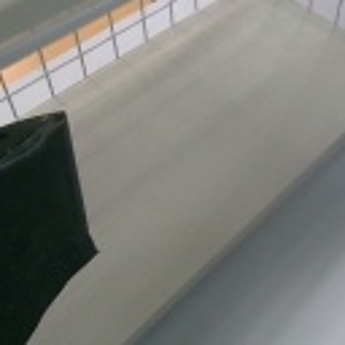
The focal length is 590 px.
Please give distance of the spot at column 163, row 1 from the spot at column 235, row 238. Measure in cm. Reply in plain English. In the real scene, the spot at column 163, row 1 and the spot at column 235, row 238 are separated by 22.7 centimetres, point to point.
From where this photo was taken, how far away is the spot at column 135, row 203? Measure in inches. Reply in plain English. The distance between the lens and the spot at column 135, row 203 is 13.3 inches.
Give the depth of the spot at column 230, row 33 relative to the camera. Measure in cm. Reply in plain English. The spot at column 230, row 33 is at a depth of 42.2 centimetres.
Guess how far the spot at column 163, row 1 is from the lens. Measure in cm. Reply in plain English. Seen from the camera, the spot at column 163, row 1 lies at a depth of 46.6 centimetres.
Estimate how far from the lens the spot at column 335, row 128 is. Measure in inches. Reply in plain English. Relative to the camera, the spot at column 335, row 128 sits at a depth of 14.2 inches.
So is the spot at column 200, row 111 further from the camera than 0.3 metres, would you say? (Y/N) Y.
